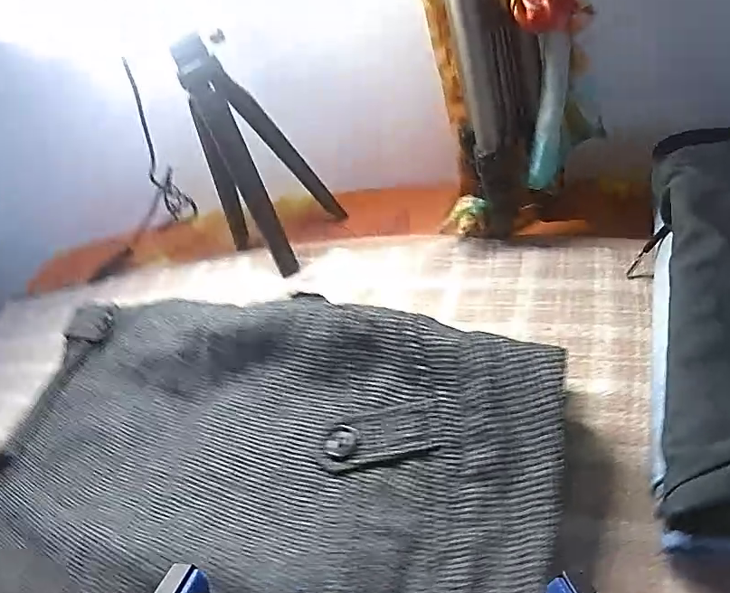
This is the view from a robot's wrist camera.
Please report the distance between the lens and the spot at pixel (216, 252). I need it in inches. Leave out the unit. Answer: 19.7
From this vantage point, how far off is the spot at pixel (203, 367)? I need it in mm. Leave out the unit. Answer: 340
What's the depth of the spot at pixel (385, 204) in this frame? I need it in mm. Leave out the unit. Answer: 464
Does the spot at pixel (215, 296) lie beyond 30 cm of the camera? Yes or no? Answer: yes
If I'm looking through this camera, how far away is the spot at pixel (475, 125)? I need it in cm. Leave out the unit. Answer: 34.2
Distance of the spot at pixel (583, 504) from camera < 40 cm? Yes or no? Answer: yes
